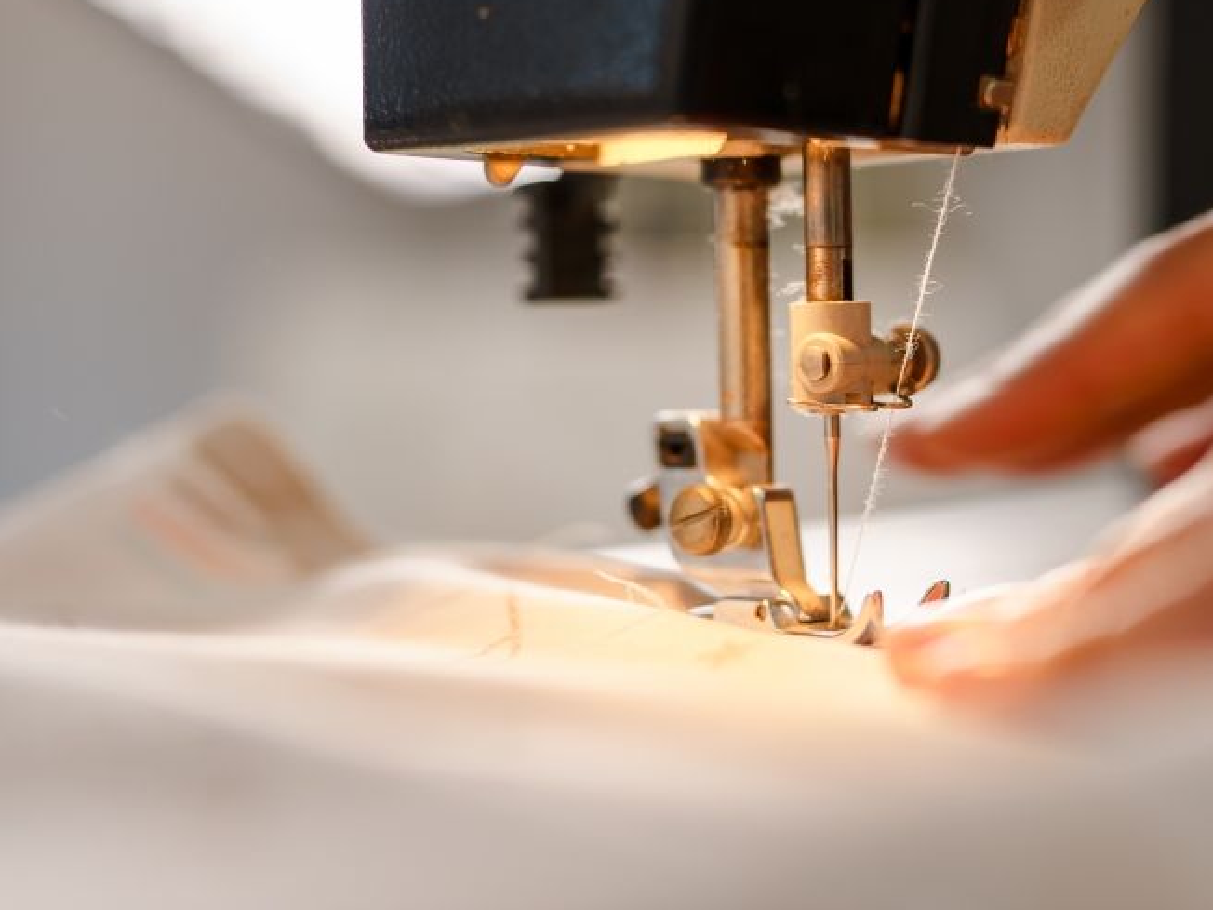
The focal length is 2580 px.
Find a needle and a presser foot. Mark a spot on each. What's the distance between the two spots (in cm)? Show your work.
Needle: at (832, 518), depth ≈ 31.8 cm
Presser foot: at (813, 626), depth ≈ 32.1 cm
Difference in the image plane ≈ 1.4 cm
Depth difference = 32.1 - 31.8 = 0.3 cm
Distance = sqrt(difference in the image plane^2 + depth difference^2) = sqrt(1.4^2 + 0.3^2) = 1.4 cm
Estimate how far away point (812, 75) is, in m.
0.289
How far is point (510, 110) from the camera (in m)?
0.293
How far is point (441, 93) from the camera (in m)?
0.301
